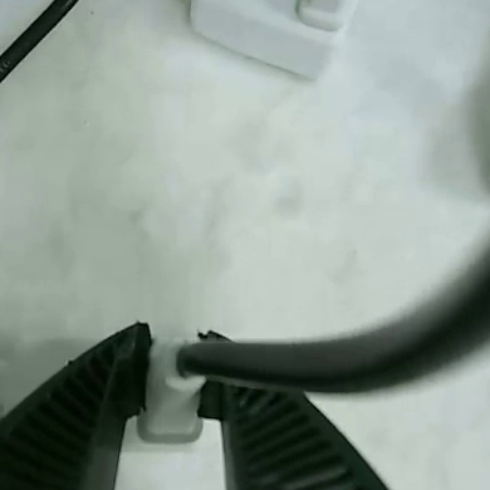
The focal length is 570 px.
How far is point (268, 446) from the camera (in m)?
0.093
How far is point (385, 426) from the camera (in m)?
0.156
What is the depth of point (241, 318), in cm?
15.9
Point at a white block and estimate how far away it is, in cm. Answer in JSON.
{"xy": [260, 21], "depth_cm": 16.8}
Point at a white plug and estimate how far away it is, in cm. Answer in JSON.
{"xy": [168, 403], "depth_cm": 12.0}
